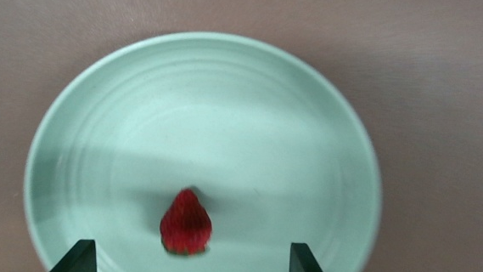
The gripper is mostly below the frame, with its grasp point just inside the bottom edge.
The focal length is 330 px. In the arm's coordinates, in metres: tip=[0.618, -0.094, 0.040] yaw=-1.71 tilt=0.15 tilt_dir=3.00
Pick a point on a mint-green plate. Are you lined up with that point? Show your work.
Mint-green plate: pixel (221, 115)
Where the gripper would land: (195, 236)
Error right in the picture ≈ 0.016 m
Error up in the picture ≈ 0.065 m
Picture right, in the arm's axes = (cos(yaw), sin(yaw)) = (cos(-1.71), sin(-1.71)) = (-0.139, -0.990)
Picture up, in the arm's axes = (-sin(yaw), cos(yaw)) = (0.990, -0.139)
Move = error right * picture right + error up * picture up = 0.016 * (-0.139, -0.990) + 0.065 * (0.990, -0.139) = (0.062, -0.025) m
New position = tip + move = (0.618, -0.094) + (0.062, -0.025) = (0.680, -0.119) m
Length of the move = sqrt(0.062^2 + (-0.025)^2) = 0.067 m
Lined up (within 0.02 m)? 0.067 >= 0.02, so no
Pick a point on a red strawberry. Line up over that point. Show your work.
Red strawberry: pixel (186, 223)
Where the gripper would land: (195, 236)
Error right in the picture ≈ -0.005 m
Error up in the picture ≈ 0.006 m
Picture right, in the arm's axes = (cos(yaw), sin(yaw)) = (cos(-1.71), sin(-1.71)) = (-0.139, -0.990)
Picture up, in the arm's axes = (-sin(yaw), cos(yaw)) = (0.990, -0.139)
Move = error right * picture right + error up * picture up = -0.005 * (-0.139, -0.990) + 0.006 * (0.990, -0.139) = (0.007, 0.004) m
New position = tip + move = (0.618, -0.094) + (0.007, 0.004) = (0.625, -0.090) m
Length of the move = sqrt(0.007^2 + 0.004^2) = 0.008 m
Lined up before the move (within 0.02 m)? 0.008 < 0.02, so yes
